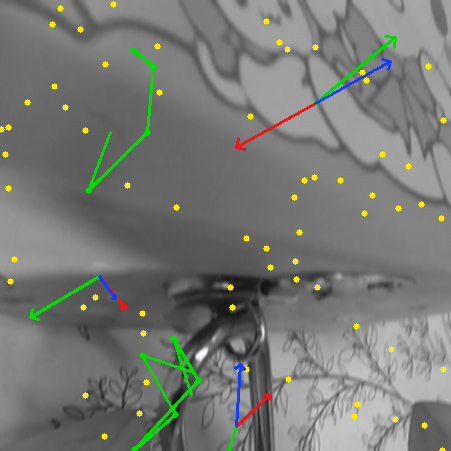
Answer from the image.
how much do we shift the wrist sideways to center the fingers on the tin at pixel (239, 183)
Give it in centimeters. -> I'd say 0.4 cm to the left.
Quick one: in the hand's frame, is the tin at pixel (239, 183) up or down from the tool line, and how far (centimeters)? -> 5.9 cm up.
